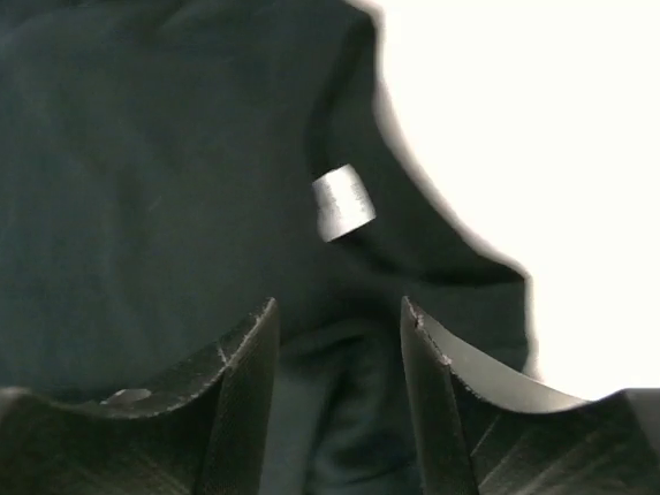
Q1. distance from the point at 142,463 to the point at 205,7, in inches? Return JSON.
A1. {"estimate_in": 9.5}

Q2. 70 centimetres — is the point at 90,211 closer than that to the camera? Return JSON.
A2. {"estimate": true}

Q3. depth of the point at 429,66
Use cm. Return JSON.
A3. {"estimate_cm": 19.7}

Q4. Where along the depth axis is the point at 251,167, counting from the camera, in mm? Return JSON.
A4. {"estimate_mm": 238}

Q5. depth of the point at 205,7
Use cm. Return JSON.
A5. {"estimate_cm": 23.7}

